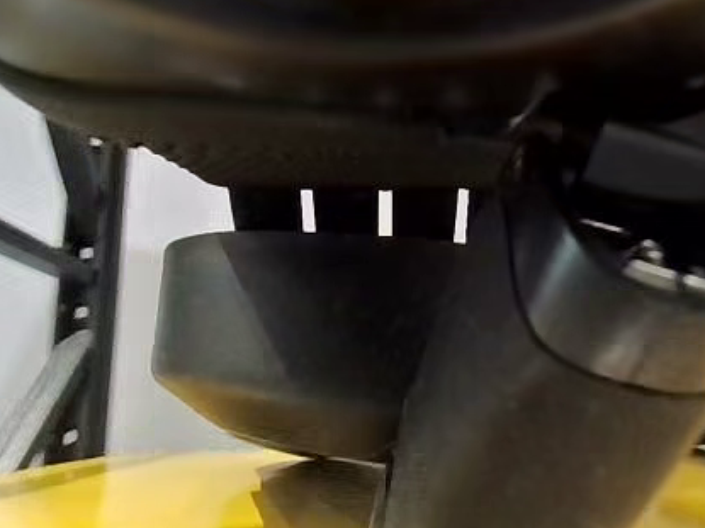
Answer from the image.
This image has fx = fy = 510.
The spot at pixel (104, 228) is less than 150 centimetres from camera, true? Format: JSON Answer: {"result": true}
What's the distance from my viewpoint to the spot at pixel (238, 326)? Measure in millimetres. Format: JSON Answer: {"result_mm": 106}
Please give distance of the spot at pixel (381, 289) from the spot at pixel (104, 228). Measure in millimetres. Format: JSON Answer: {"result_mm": 638}
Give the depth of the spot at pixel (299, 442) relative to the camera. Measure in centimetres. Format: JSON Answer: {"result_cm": 10.7}
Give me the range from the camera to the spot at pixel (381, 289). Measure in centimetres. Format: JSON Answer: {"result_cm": 10.4}
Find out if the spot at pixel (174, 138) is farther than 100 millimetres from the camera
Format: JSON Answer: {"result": false}
